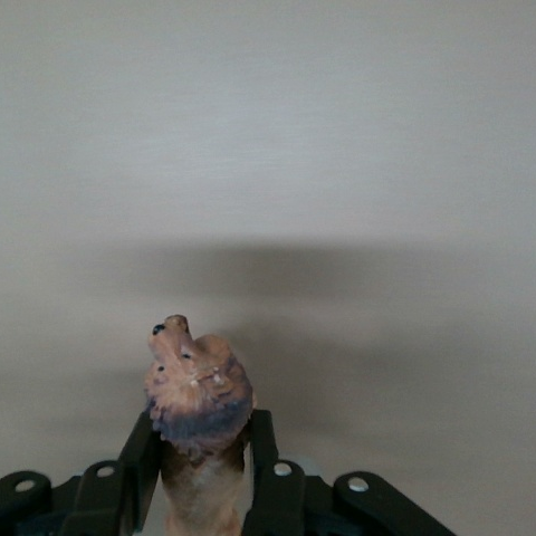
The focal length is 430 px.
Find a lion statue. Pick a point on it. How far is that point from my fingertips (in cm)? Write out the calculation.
Where the fingertips would meet: pixel (204, 436), depth ≈ 16.4 cm
Lion statue: pixel (195, 391), depth ≈ 12.1 cm
Forward = object depth - fingertip depth = 12.1 - 16.4 = -4.3 cm
Right of the fingertips ≈ 0.0 cm
Down from the fingertips ≈ -2.9 cm
Total distance = √(forward² + right² + down²) = √((-4.3)² + 0.0² + (-2.9)²) = 5.2 cm
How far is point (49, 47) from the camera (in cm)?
22.2
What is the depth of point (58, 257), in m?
0.240
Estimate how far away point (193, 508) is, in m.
0.142
